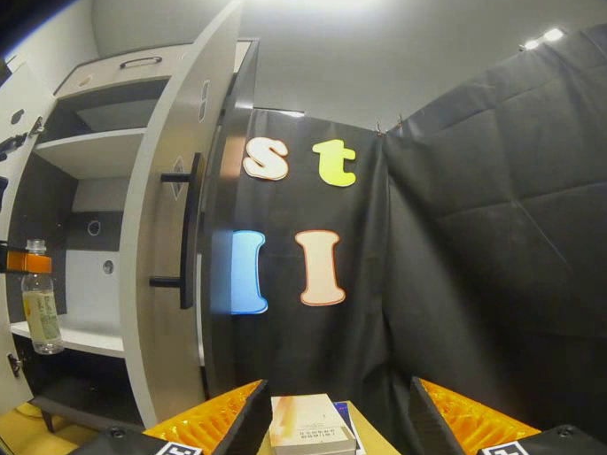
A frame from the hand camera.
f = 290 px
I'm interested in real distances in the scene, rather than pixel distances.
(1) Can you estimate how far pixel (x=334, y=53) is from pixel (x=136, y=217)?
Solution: 74.3 inches
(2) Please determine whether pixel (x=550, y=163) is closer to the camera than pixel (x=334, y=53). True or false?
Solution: true
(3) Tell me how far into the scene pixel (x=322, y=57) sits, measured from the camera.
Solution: 60.1 inches
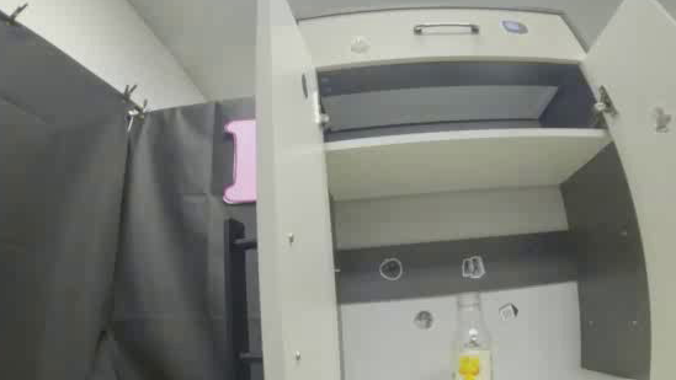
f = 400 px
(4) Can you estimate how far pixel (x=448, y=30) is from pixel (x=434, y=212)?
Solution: 16.5 inches
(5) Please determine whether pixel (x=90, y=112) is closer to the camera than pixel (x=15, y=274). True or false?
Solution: false
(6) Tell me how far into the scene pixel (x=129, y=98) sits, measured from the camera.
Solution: 55.5 inches
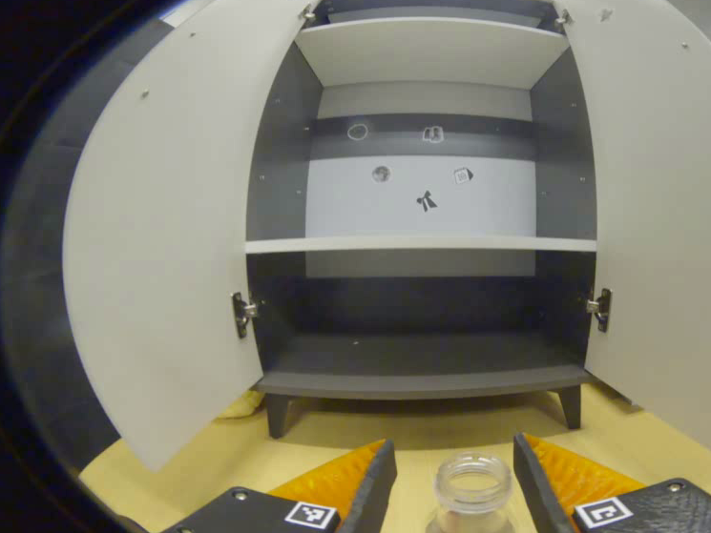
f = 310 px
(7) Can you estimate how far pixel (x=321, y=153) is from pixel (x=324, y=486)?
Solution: 28.0 inches
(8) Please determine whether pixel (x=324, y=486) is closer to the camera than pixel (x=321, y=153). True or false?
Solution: true
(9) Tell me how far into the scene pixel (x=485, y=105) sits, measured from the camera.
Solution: 23.2 inches
